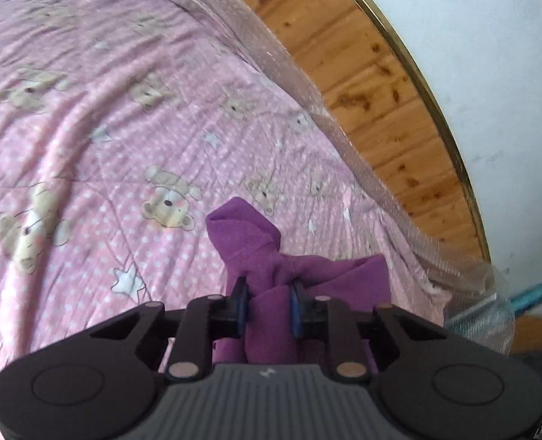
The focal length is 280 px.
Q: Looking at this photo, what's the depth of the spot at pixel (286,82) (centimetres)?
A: 41.5
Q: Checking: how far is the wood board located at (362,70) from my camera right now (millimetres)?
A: 395
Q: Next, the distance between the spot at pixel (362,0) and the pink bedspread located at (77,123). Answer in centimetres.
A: 40.1
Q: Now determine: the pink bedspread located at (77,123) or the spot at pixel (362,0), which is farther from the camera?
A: spot at pixel (362,0)
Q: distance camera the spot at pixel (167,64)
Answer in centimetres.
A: 28.4
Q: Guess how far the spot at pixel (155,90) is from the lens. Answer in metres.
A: 0.261
